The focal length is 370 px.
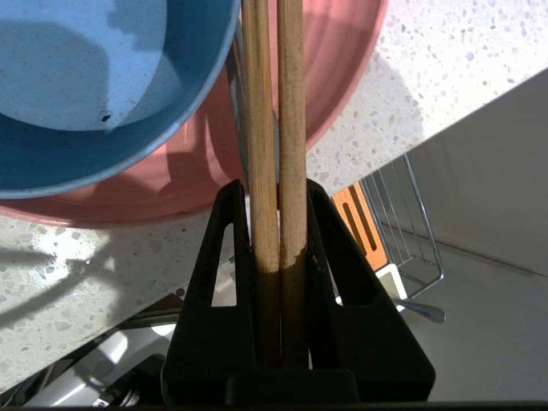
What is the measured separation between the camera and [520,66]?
0.700ft

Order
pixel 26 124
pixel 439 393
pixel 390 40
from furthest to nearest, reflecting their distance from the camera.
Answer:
pixel 439 393
pixel 390 40
pixel 26 124

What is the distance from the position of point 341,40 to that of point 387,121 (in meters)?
0.05

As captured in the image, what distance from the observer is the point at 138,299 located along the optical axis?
0.16 metres

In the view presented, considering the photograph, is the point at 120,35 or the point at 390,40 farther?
the point at 390,40

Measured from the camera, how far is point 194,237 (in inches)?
6.48

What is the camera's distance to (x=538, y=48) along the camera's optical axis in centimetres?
21.6

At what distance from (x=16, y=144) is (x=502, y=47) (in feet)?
0.77

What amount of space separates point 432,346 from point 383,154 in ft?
1.40

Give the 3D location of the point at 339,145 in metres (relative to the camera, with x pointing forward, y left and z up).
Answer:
(0.182, -0.030, 0.028)

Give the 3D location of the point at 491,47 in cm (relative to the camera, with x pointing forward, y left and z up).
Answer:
(20.7, -11.2, 8.2)

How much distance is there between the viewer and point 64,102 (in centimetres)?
12.8

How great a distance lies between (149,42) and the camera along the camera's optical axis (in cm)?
13.4

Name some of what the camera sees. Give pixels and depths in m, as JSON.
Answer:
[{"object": "blue bowl", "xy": [45, 149], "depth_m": 0.116}, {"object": "pink plate", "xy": [342, 68], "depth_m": 0.153}]

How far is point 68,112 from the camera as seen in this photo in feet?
0.42

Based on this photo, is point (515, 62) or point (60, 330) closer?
point (60, 330)

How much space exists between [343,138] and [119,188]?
4.15 inches

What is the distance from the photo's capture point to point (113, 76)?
0.433 feet
